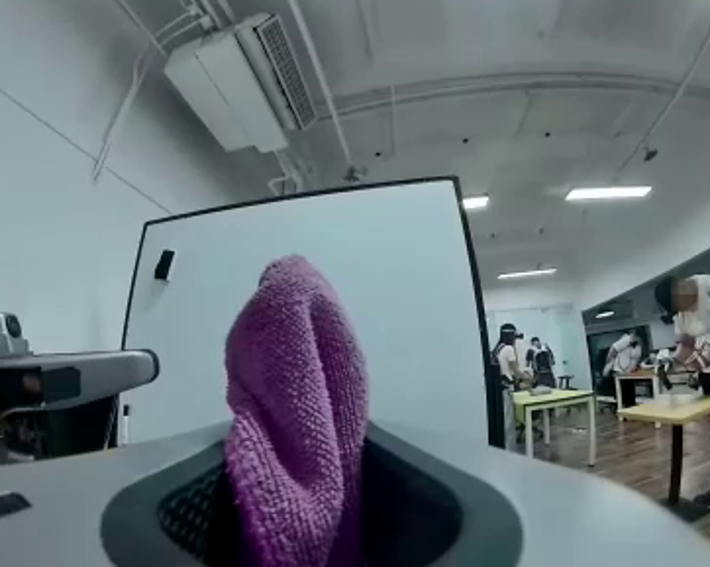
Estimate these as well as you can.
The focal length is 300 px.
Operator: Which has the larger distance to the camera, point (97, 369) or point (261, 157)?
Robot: point (261, 157)
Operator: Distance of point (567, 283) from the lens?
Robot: 5.45 m
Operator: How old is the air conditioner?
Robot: Can't tell from the photo
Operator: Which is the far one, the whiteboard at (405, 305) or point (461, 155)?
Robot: point (461, 155)
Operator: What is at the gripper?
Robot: A purple cloth
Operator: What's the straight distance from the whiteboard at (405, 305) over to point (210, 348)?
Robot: 0.60 m
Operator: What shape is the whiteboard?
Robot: Roughly rectangular
